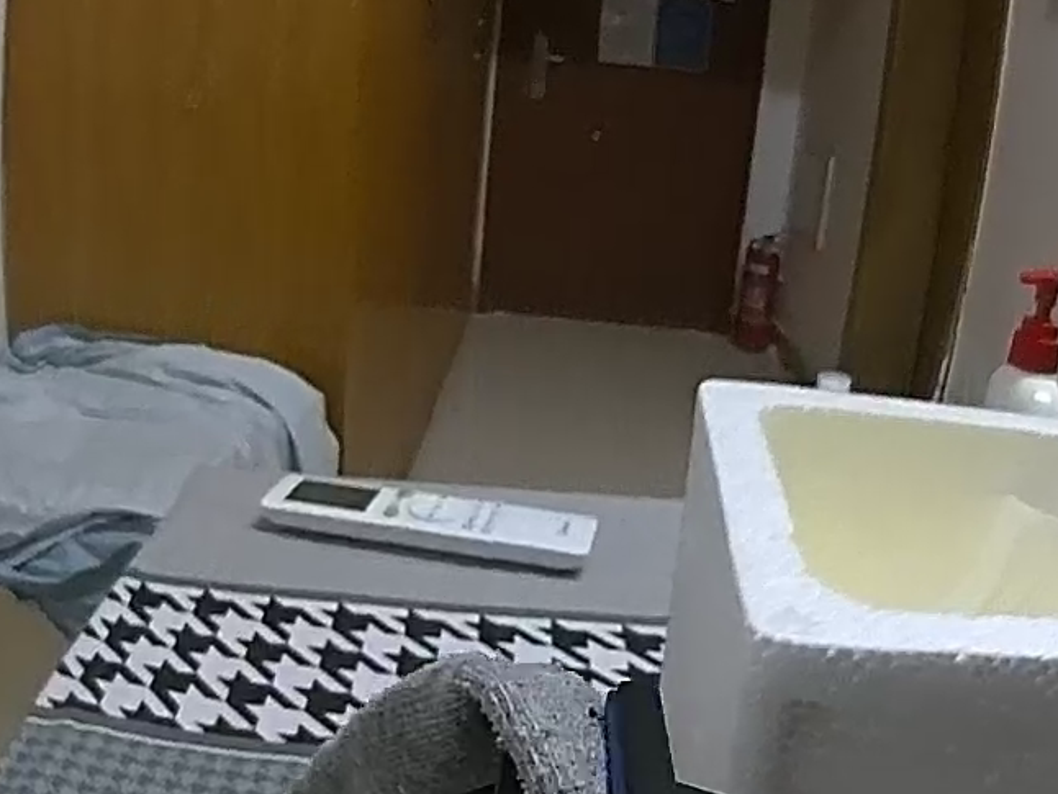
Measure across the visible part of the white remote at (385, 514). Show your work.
Physical span ≈ 19.3 cm
Endpoints: (263, 496), (592, 546)
Span in pixels = √((592 − 263)² + (546 − 496)²) = 333 px
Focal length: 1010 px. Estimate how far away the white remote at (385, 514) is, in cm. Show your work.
Depth = focal length × physical span ÷ span in pixels = 1010 × 19.3 ÷ 333 = 58.5 cm
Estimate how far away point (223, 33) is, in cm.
131.4
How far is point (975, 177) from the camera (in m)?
2.187
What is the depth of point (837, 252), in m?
3.169
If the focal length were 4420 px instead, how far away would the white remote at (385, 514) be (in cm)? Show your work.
Depth = focal length × physical span ÷ span in pixels = 4420 × 19.3 ÷ 333 = 256.2 cm
